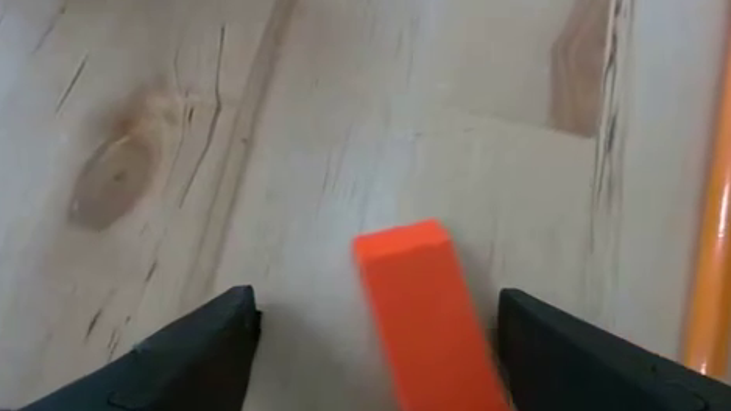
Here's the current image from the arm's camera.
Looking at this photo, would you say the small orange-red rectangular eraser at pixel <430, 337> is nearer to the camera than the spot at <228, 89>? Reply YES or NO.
YES
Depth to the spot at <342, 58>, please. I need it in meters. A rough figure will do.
approximately 0.12 m
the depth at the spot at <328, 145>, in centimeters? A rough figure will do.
approximately 11 cm
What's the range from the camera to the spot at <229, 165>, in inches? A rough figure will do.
approximately 4 in
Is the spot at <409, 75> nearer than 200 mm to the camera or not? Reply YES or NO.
YES
